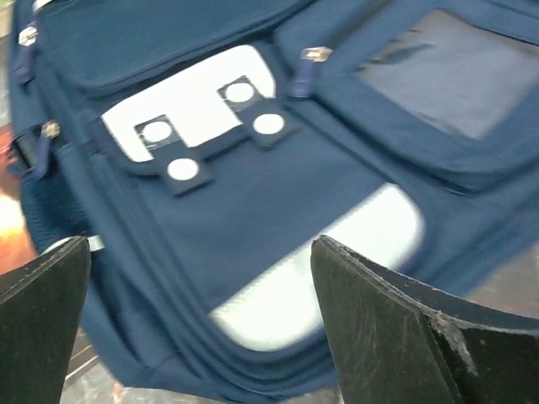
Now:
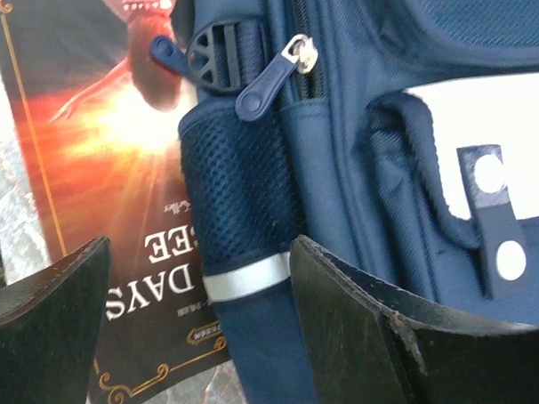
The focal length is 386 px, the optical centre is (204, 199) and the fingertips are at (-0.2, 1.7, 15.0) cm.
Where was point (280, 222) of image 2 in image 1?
[78, 219]
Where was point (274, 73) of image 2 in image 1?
[41, 146]
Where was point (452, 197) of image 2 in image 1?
[132, 153]
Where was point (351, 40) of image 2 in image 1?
[73, 108]
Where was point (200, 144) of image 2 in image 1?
[23, 205]
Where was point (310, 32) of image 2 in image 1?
[56, 116]
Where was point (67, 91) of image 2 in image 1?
out of view
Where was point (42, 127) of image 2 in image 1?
out of view
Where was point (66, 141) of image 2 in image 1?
out of view
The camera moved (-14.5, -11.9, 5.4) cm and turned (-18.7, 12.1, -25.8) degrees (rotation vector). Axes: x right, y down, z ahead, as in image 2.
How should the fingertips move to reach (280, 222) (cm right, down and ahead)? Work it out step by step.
Same point in image 1: (78, 219)
Lens distortion: small
Corrected for the turn = (78, 219) rotated by (18.7, -12.1, 25.8) degrees = (5, 1)
Parallax in x = 5 − 280 = -275 px
Pixels from centre = 5 − 204 = -199 px
Depth = (focal length × move right − pixels from centre × move ahead) / parallax = (386 × (-14.5) − (-199) × 5.4) / (-275) = (-5597 − (-1074.6)) / (-275) = -4522.4 / (-275) = 16.4 cm
Right of the camera = (x − centre x) × depth / focal length = (280 − 204) × 16.4 / 386 = 3.2 cm
Down from the camera = (y − centre y) × depth / focal length = (222 − 199) × 16.4 / 386 = 1.0 cm
From the fingertips = (right, down, depth) − fingertips = (3.2, 1.0, 16.4) − (-0.2, 1.7, 15.0) = (3.4, -0.7, 1.4) cm
Between the fingers? no
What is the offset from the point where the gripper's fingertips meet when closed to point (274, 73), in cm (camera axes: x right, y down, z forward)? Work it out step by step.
Same point in image 1: (41, 146)
Lens distortion: small
Corrected for the turn = (41, 146) rotated by (18.7, -12.1, 25.8) degrees = (-13, -117)
Parallax in x = -13 − 274 = -287 px
Pixels from centre = -13 − 204 = -217 px
Depth = (focal length × move right − pixels from centre × move ahead) / parallax = (386 × (-14.5) − (-217) × 5.4) / (-287) = (-5597 − (-1171.8)) / (-287) = -4425.2 / (-287) = 15.4 cm
Right of the camera = (x − centre x) × depth / focal length = (274 − 204) × 15.4 / 386 = 2.8 cm
Down from the camera = (y − centre y) × depth / focal length = (73 − 199) × 15.4 / 386 = -5.0 cm
From the fingertips = (right, down, depth) − fingertips = (2.8, -5.0, 15.4) − (-0.2, 1.7, 15.0) = (3.0, -6.7, 0.4) cm
Between the fingers? no
